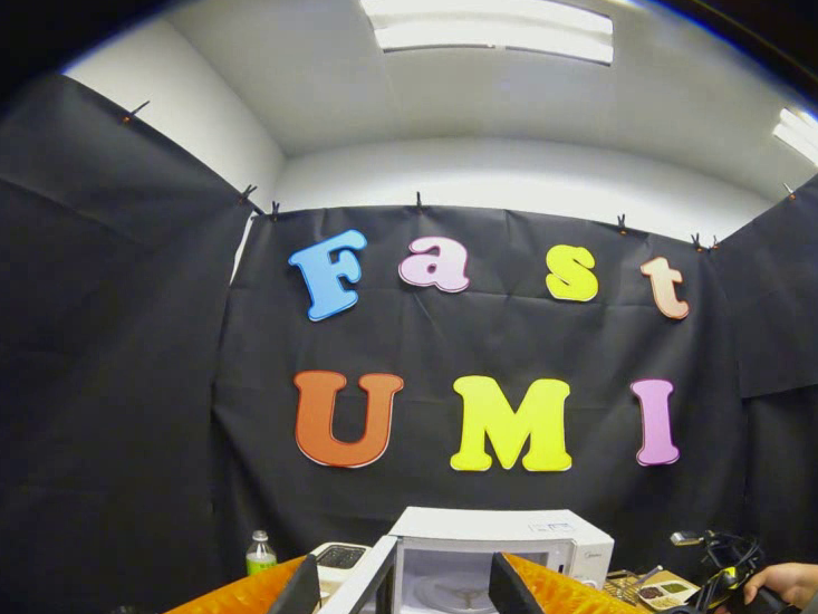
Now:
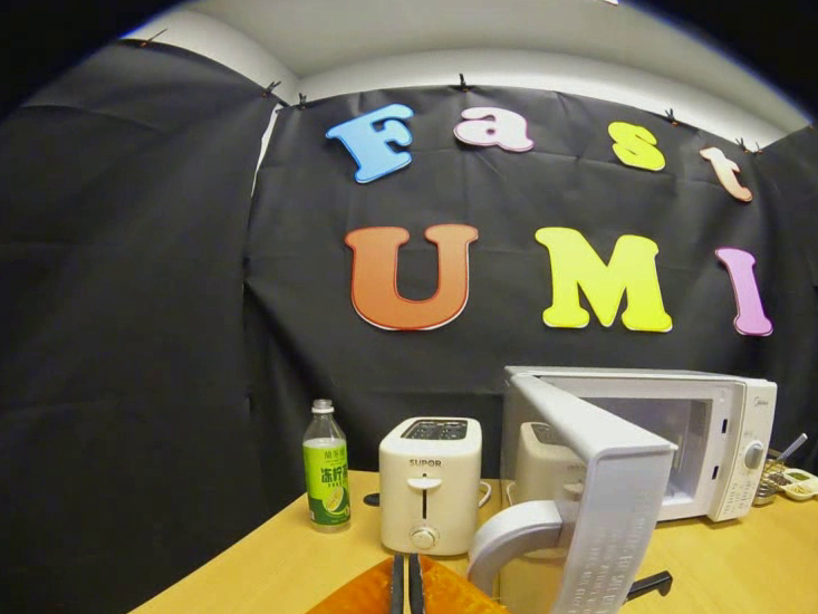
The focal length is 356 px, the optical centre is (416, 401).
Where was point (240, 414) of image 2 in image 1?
[203, 515]
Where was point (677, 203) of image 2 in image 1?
[602, 335]
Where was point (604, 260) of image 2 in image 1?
[513, 407]
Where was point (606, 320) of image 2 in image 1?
[507, 464]
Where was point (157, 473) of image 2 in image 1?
[138, 554]
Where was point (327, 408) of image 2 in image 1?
[263, 537]
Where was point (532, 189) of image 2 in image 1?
[459, 334]
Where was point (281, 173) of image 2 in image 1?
[248, 297]
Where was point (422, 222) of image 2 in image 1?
[358, 369]
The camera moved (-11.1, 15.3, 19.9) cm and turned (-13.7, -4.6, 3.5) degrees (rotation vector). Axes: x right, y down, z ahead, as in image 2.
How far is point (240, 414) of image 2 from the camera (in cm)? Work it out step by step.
Match in image 1: (203, 515)
Lens distortion: too large to triangulate
Estimated depth ≈ 74.0 cm
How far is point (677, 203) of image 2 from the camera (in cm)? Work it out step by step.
Match in image 1: (602, 335)
Lens distortion: too large to triangulate
Estimated depth ≈ 63.6 cm
